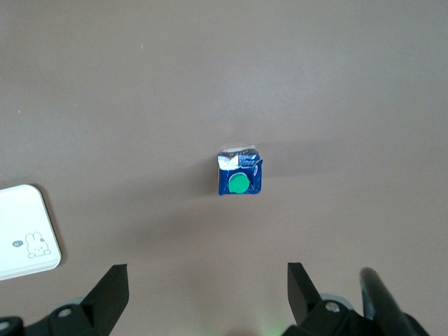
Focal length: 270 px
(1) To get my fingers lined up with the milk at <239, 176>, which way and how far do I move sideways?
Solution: 3.5 cm to the right
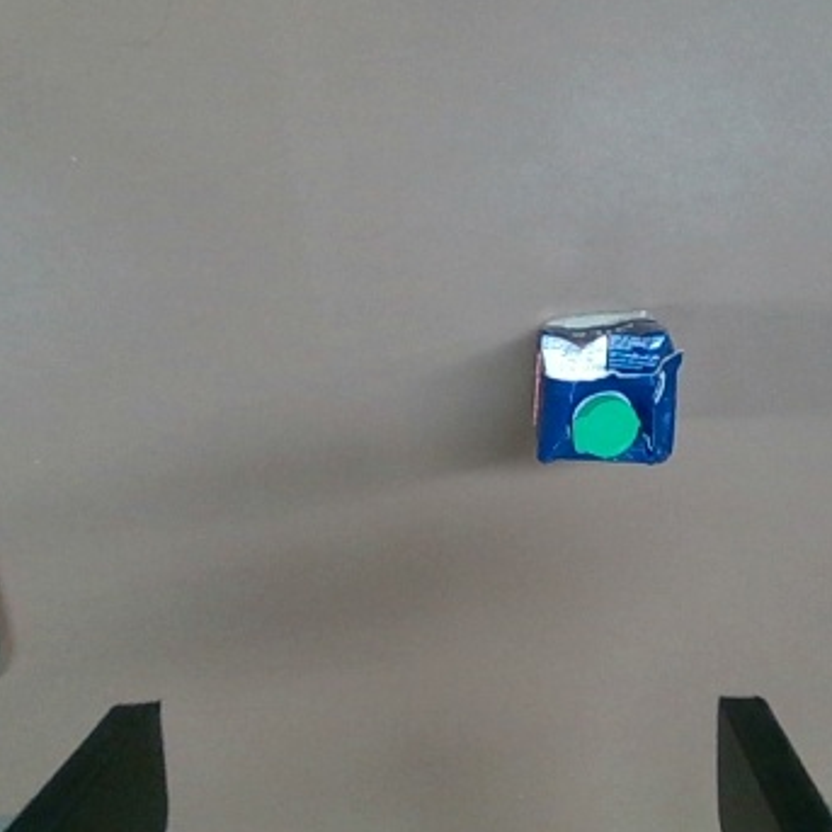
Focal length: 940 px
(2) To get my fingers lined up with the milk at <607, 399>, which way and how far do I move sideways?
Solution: 6.5 cm to the right
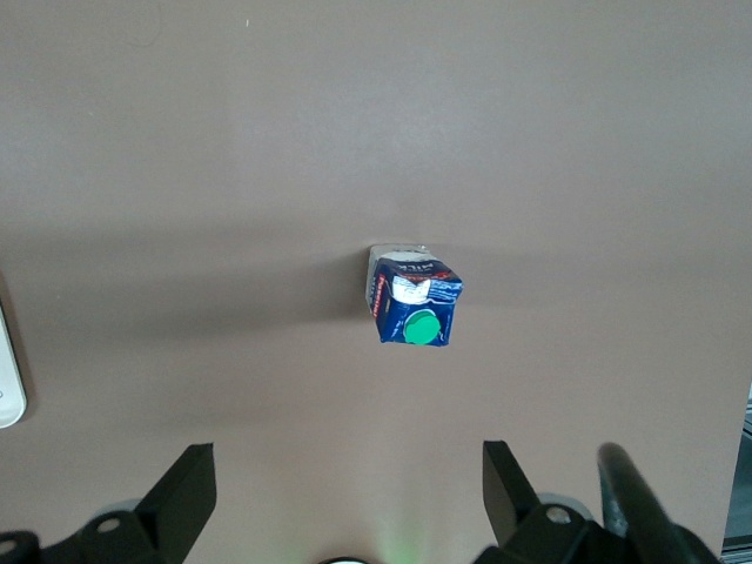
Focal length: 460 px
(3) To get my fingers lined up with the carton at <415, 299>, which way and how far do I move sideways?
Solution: 4.5 cm to the right
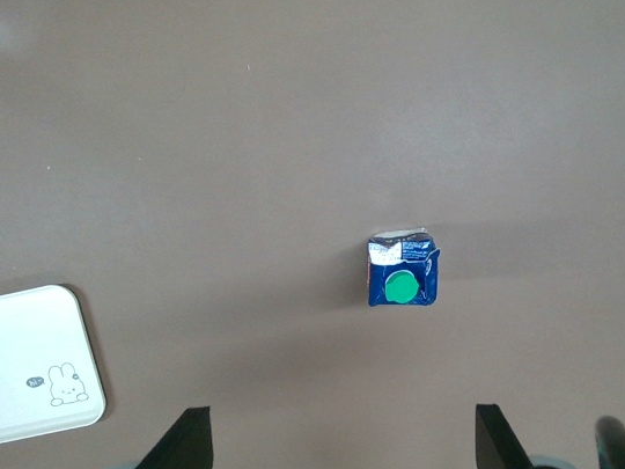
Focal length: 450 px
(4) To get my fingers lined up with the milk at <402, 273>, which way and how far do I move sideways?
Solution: 4.2 cm to the right
